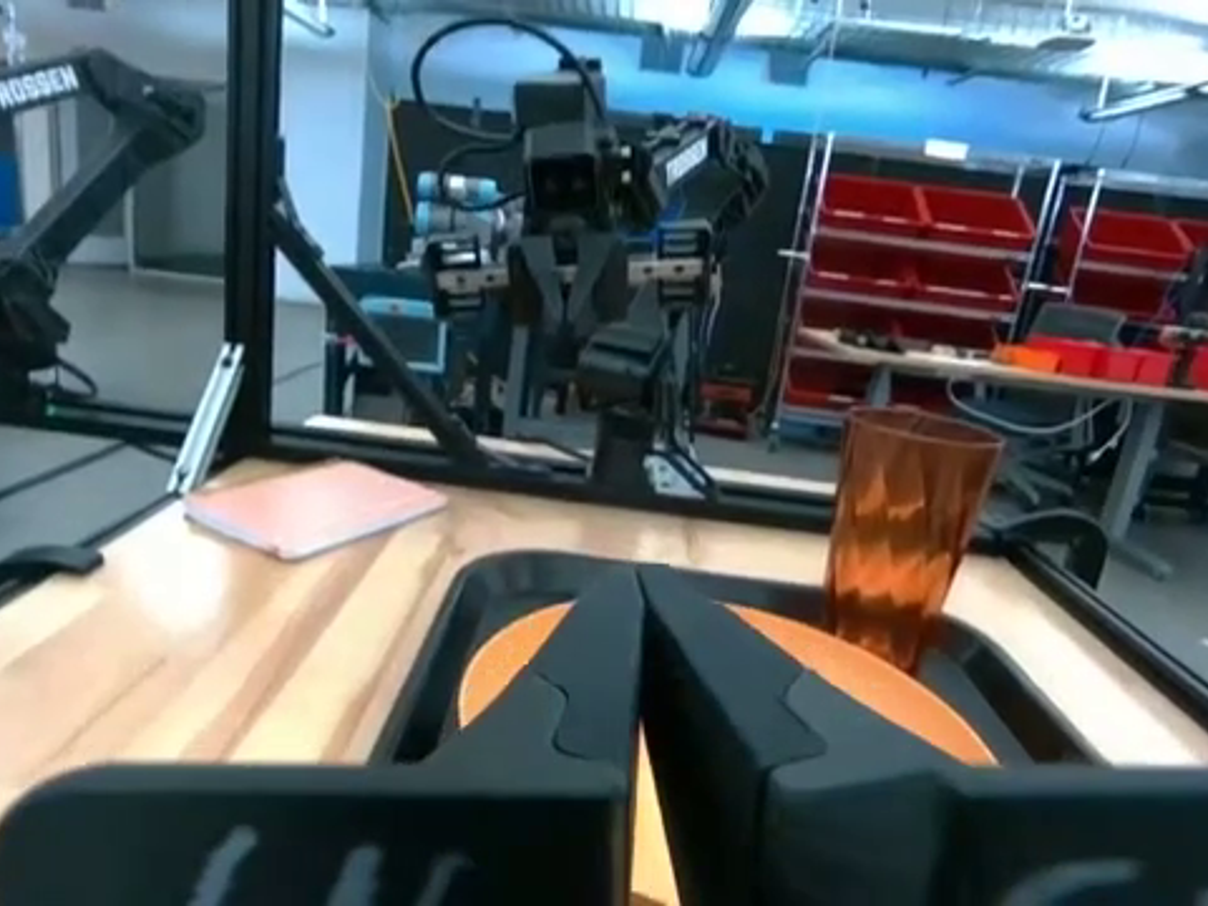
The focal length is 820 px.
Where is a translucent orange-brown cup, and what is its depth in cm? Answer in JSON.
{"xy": [919, 461], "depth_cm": 45.4}
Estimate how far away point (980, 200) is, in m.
3.599
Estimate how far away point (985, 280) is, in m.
3.661
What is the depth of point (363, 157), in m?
4.896
